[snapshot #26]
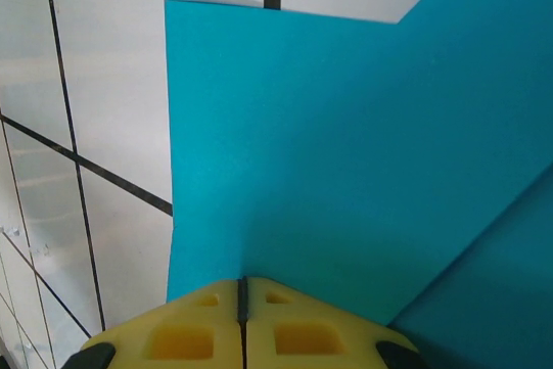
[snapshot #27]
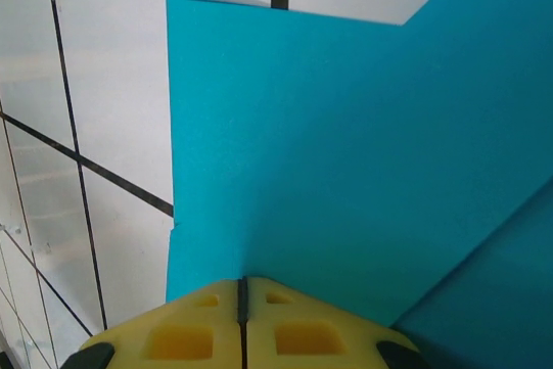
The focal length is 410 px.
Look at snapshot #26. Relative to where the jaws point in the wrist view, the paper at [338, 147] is 4.3 cm up.
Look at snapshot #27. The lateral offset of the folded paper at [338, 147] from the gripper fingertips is 1.5 cm to the right.
